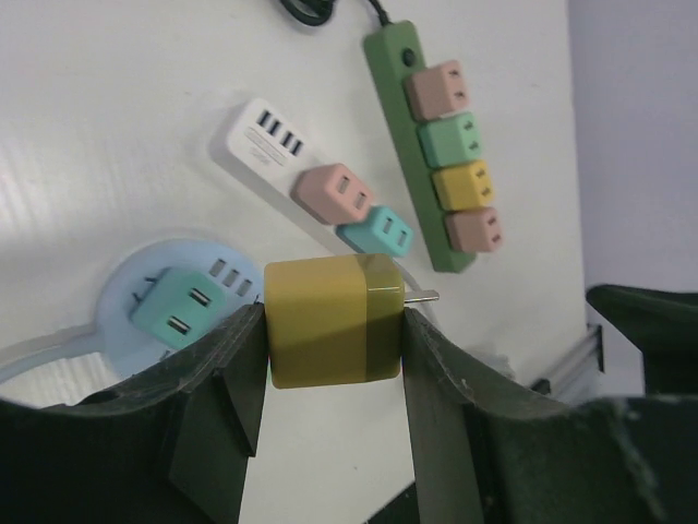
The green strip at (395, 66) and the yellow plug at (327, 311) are 31.0 centimeters apart.
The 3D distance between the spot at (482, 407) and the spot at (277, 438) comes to 32.1 centimeters.
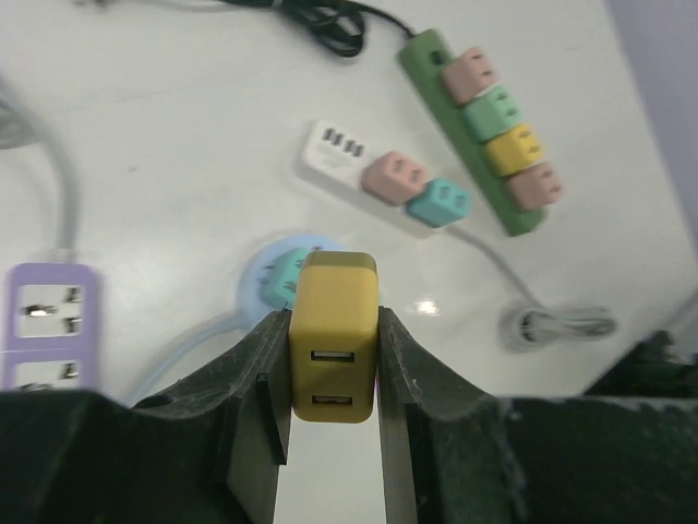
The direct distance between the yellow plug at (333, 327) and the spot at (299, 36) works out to 37.5 centimeters.
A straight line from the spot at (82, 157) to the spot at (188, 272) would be 11.4 centimeters long.
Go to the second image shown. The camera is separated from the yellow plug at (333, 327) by 11.6 centimeters.
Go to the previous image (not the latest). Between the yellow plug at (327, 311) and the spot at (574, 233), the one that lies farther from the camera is the spot at (574, 233).
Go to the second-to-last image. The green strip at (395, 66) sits 37.5 centimeters from the camera.
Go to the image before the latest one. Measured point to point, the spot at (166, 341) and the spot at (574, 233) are 66.4 centimeters apart.
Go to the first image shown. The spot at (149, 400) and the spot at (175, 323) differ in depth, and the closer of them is the spot at (149, 400).
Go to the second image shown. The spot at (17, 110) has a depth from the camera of 30.1 centimeters.
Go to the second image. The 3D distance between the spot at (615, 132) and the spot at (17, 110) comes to 68.3 centimeters.
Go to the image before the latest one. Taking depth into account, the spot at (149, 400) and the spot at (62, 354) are 21.7 centimeters apart.
